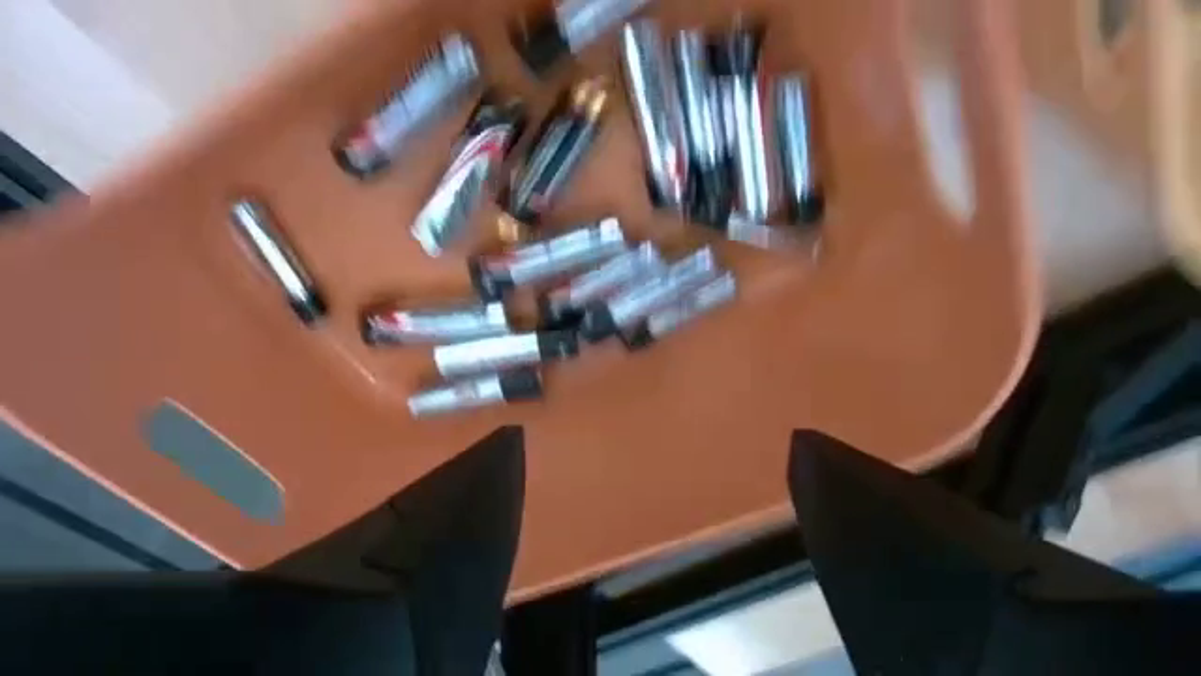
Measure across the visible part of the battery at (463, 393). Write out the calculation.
Real span ≈ 4.9 cm
Endpoints: (407, 402), (541, 381)
Apparent span = √((541 − 407)² + (402 − 381)²) = 136 px
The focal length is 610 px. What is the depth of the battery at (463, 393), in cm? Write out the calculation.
Distance from the camera = focal length × real span / apparent span = 610 × 4.9 / 136 = 22.0 cm
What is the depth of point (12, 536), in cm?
143.5
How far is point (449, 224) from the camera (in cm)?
18.2
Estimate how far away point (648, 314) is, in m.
0.20
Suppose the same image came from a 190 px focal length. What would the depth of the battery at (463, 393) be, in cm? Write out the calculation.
Distance from the camera = focal length × real span / apparent span = 190 × 4.9 / 136 = 6.8 cm
